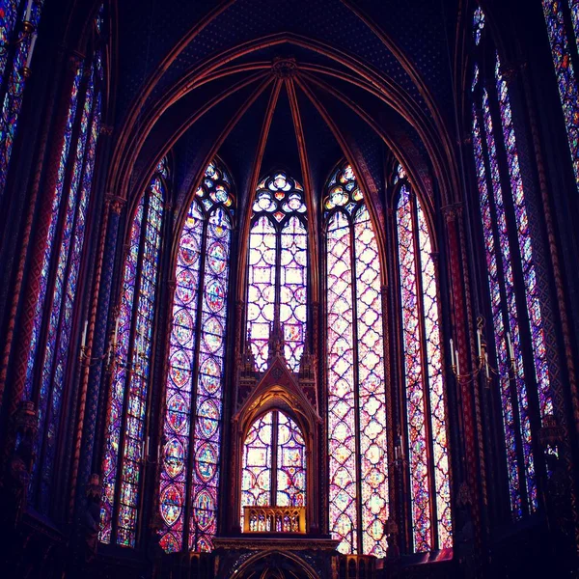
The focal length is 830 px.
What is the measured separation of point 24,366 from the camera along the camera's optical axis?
1179 cm

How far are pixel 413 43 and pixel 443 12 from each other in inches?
39.2

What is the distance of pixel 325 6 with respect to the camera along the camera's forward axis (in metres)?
19.1

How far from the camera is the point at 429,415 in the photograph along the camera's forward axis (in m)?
18.5

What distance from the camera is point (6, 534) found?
11.0 metres

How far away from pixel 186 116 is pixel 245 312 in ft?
17.2

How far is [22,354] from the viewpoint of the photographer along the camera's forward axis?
38.6ft

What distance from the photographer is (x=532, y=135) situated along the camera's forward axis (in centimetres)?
1309

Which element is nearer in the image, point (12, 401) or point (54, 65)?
point (12, 401)

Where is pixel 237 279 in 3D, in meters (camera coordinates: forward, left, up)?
(22.16, 1.37, 0.27)

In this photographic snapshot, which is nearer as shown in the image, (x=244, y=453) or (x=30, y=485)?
(x=30, y=485)

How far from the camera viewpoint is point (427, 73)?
18484 millimetres

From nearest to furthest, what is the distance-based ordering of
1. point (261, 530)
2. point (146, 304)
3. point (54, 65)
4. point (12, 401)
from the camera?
point (12, 401)
point (54, 65)
point (261, 530)
point (146, 304)

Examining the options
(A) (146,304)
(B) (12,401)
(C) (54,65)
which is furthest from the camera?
(A) (146,304)

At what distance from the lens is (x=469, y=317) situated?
16.5m

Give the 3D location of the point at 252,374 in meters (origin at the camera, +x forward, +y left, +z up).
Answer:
(18.67, 0.83, -1.91)

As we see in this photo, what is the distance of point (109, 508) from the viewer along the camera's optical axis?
688 inches

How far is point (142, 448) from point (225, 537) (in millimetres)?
3729

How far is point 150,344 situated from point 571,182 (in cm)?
1114

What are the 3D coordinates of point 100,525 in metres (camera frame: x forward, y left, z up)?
(16.73, 3.78, -4.73)

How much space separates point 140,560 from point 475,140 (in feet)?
36.8

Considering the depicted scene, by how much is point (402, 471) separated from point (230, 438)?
4285 mm

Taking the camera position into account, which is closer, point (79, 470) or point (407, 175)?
point (79, 470)
